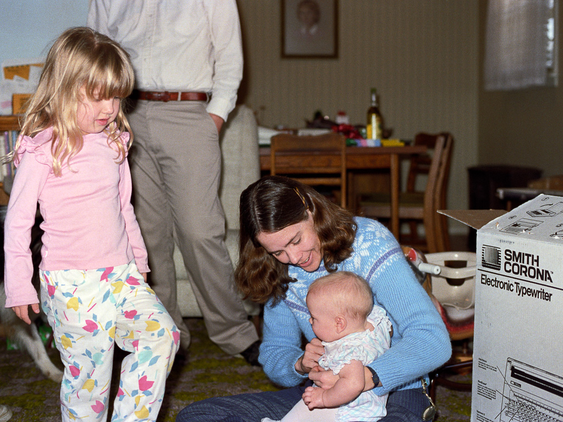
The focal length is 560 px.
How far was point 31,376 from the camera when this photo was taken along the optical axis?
78.8 inches

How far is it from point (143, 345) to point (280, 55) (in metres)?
4.40

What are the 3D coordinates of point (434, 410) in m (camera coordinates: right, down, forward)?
(0.34, 0.44, 1.23)

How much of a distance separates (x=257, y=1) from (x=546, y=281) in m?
4.62

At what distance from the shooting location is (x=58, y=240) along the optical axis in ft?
4.14

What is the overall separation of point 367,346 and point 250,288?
31 centimetres

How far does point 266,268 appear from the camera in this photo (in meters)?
1.30

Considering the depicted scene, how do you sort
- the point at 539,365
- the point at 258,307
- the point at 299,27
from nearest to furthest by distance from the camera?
the point at 539,365
the point at 258,307
the point at 299,27

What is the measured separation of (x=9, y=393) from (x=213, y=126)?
114cm

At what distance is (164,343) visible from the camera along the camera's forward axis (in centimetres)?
123

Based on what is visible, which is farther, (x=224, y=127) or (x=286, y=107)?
(x=286, y=107)

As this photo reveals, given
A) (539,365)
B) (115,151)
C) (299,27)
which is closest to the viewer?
(539,365)

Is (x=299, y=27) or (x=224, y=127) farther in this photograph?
(x=299, y=27)

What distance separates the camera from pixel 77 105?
1.25 meters

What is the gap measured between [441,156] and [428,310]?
2.47 meters

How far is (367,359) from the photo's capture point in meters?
1.14

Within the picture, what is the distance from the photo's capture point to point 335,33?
5249mm

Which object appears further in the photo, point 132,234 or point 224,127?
point 224,127

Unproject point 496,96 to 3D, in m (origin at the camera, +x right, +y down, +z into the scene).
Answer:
(1.93, -1.03, 5.02)

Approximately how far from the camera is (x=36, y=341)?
1.95 m

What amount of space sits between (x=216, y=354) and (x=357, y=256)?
1143 mm

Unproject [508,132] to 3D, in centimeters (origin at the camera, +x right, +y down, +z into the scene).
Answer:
(196, -68, 481)

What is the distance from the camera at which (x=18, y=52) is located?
9.01 ft
